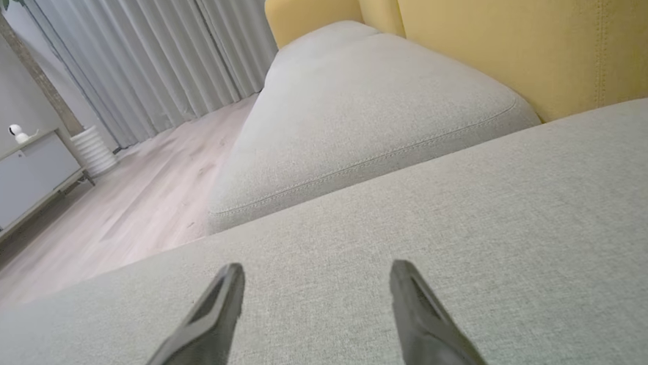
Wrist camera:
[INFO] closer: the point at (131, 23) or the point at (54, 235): The point at (54, 235).
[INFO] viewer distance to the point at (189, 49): 3.50 m.
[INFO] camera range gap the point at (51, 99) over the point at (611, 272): 2.75 m.
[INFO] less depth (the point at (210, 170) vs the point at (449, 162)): The point at (449, 162).
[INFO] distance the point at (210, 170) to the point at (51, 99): 1.92 m.
